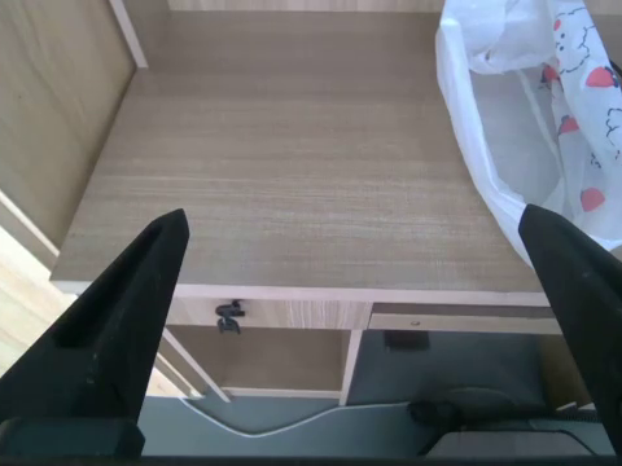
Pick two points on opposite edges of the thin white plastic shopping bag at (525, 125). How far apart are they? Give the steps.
Physical size ≈ 15.8 cm
Edge pixels: (460, 146), (621, 95)
Size in pixels = √((621 − 460)² + (146 − 95)²) = 169 px
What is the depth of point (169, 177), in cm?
48.9
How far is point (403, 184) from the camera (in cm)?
48.6
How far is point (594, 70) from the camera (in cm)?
43.3
